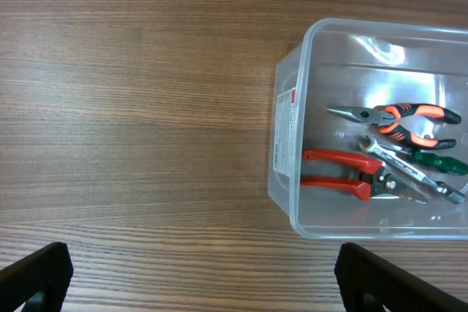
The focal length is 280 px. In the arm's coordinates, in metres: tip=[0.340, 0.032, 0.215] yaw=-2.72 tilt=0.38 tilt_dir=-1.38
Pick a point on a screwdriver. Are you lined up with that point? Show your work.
Screwdriver: at (445, 164)
Spot straight below the gripper: (187, 167)
Error right in the picture ≈ 0.316 m
Error up in the picture ≈ 0.004 m
Picture right, in the arm's axes = (cos(yaw), sin(yaw)) = (cos(-2.72), sin(-2.72)) = (-0.912, -0.409)
Picture up, in the arm's axes = (-sin(yaw), cos(yaw)) = (0.409, -0.912)
Move = error right × picture right + error up × picture up = 0.316 × (-0.912, -0.409) + 0.004 × (0.409, -0.912) = (-0.287, -0.133) m
Target = tip + move = (0.340, 0.032) + (-0.287, -0.133) = (0.053, -0.101) m
Length of the move = √((-0.287)² + (-0.133)²) = 0.316 m
Lined up (within 0.02 m)? 0.316 ≥ 0.02, so no
